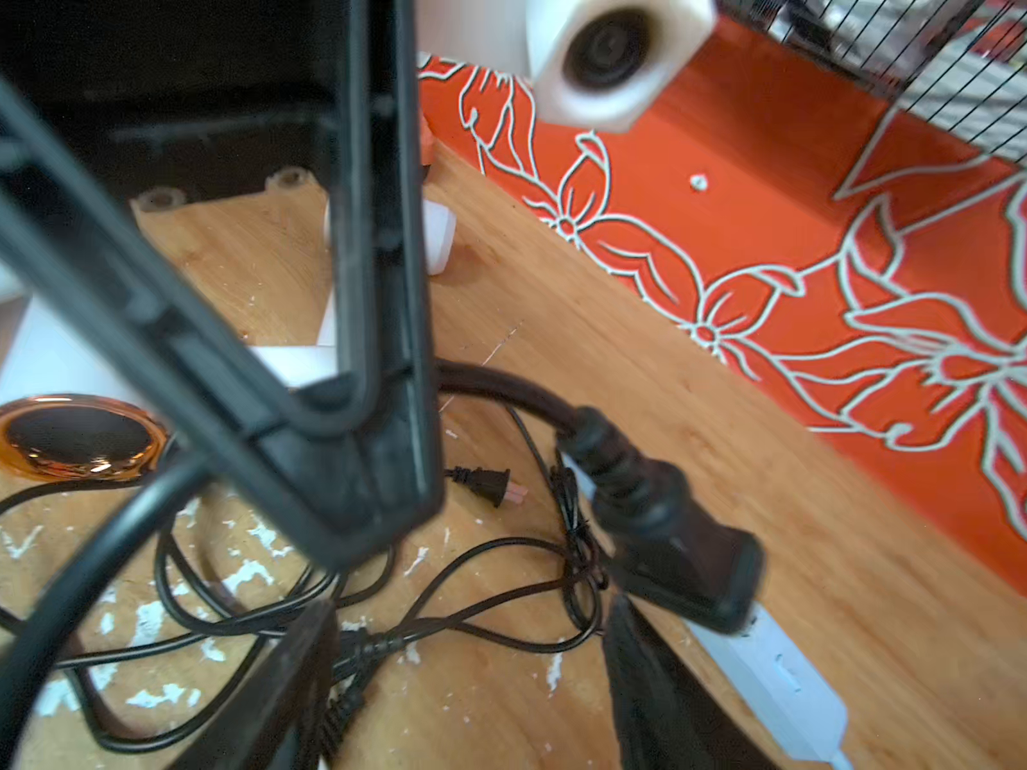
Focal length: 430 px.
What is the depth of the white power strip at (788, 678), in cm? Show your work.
Real span: about 4.9 cm
Edge pixels: (750, 708), (810, 662)
Span in pixels = sqrt((810 - 750)^2 + (708 - 662)^2) = 76 px
Distance = focal length * real span / span in pixels = 430 * 4.9 / 76 = 27.7 cm
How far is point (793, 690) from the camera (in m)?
0.272
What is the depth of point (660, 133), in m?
0.520
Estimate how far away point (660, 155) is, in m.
0.529
